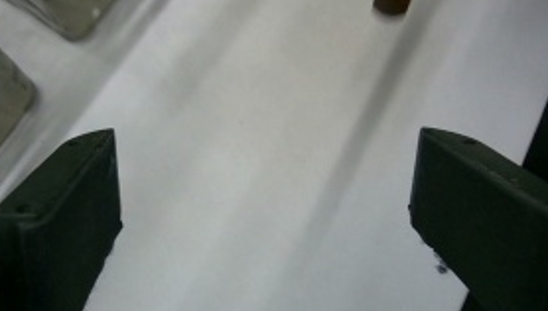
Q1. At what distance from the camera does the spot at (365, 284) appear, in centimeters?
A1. Seen from the camera, the spot at (365, 284) lies at a depth of 22.4cm.

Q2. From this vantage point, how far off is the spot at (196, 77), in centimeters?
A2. The z-distance from the camera to the spot at (196, 77) is 22.9cm.

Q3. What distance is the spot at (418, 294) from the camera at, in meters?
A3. The z-distance from the camera to the spot at (418, 294) is 0.228m.

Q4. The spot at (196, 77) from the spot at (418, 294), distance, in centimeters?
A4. Straight-line distance, the spot at (196, 77) to the spot at (418, 294): 16.0cm.

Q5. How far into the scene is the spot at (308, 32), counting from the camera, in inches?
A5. Seen from the camera, the spot at (308, 32) lies at a depth of 9.7in.

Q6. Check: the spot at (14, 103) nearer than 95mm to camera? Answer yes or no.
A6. no

